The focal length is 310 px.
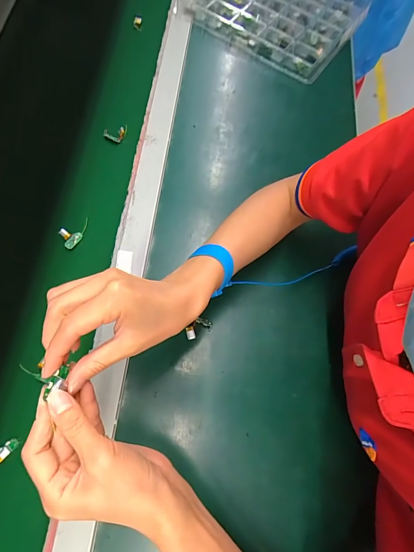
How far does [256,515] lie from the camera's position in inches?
12.58

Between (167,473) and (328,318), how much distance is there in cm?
28.5

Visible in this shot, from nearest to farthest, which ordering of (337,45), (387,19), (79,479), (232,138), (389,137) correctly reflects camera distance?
(79,479) → (389,137) → (232,138) → (337,45) → (387,19)

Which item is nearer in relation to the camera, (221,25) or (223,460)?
(223,460)

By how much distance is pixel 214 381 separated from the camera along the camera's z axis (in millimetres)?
373

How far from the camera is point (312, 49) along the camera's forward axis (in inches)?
23.33

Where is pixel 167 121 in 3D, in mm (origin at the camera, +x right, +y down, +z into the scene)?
(-64, -238, 506)

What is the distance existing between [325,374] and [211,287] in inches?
8.08

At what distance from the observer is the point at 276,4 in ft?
2.042

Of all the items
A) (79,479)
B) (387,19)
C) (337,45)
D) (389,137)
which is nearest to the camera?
(79,479)

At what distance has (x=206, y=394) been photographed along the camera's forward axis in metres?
0.367

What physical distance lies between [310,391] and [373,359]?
0.141m

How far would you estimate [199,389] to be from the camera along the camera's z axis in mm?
367

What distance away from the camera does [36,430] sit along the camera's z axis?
0.208m

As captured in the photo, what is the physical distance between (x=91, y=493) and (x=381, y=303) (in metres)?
0.248

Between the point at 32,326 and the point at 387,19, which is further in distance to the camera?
the point at 387,19

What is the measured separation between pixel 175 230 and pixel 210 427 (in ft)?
0.862

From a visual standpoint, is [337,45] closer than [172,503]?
No

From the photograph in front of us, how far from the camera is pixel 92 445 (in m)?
0.204

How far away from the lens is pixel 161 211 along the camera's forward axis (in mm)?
455

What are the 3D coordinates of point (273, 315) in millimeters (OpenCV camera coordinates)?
(86, 55, 418)

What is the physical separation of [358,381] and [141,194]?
14.63 inches

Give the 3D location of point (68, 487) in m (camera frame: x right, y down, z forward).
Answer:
(-0.096, 0.146, 0.202)
